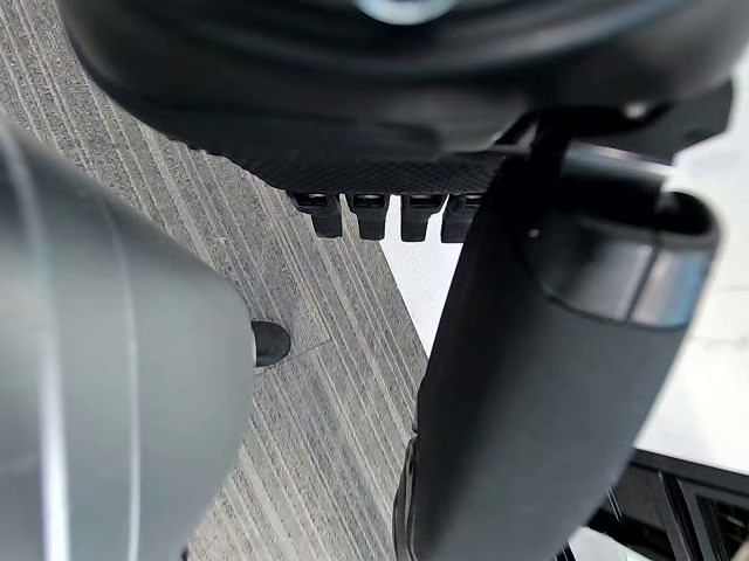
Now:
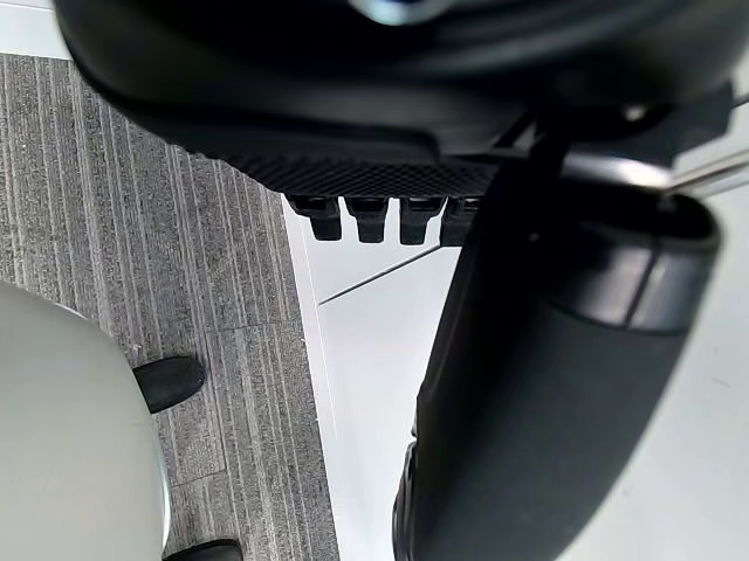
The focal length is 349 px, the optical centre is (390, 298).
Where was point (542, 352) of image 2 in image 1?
on the gripper
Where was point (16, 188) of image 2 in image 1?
[65, 102]
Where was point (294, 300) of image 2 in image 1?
hidden
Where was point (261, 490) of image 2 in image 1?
[367, 352]
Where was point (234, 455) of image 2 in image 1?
[335, 324]
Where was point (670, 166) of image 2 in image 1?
on the gripper
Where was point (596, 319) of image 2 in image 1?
on the gripper
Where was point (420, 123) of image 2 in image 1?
on the gripper
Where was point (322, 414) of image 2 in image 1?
[404, 275]
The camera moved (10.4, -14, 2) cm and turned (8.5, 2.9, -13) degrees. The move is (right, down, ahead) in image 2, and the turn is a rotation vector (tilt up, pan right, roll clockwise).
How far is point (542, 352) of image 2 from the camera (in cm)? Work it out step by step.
Same point in image 1: it moves with the camera, so can't triangulate
Depth by eye ≈ 4.1 cm
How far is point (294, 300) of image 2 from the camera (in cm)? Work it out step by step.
Same point in image 1: hidden, so can't triangulate
Depth by eye ≈ 61.8 cm
